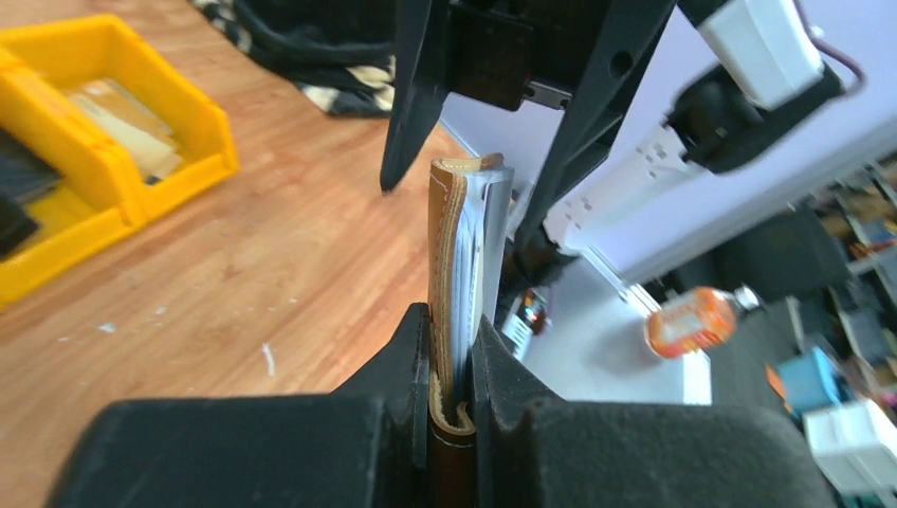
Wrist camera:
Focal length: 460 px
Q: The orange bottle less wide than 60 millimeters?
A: no
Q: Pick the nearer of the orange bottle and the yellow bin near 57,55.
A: the yellow bin
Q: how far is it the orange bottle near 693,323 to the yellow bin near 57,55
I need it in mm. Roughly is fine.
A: 965 millimeters
